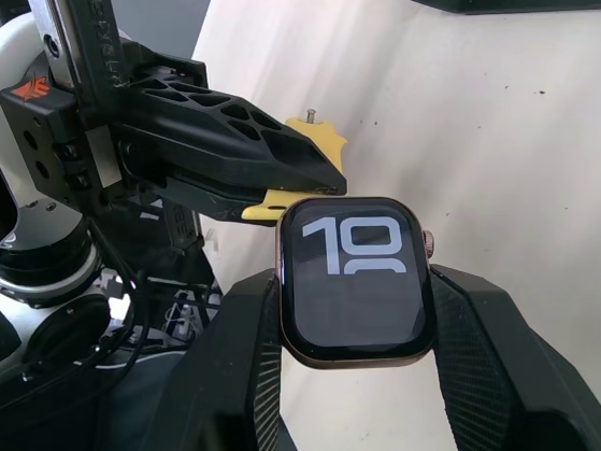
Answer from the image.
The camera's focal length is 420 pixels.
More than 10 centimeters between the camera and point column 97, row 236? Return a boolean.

true

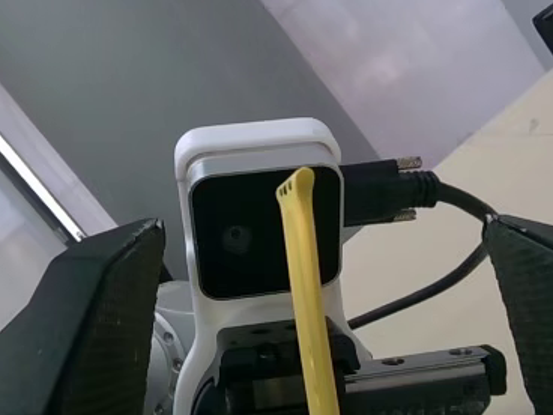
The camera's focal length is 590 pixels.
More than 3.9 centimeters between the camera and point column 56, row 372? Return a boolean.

true

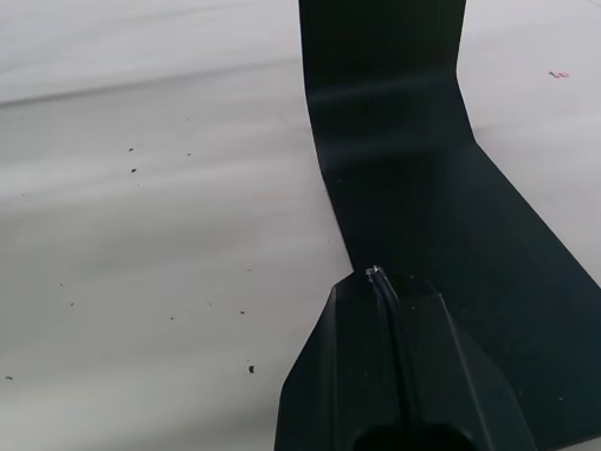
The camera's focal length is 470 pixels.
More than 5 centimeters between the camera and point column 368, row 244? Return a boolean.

true

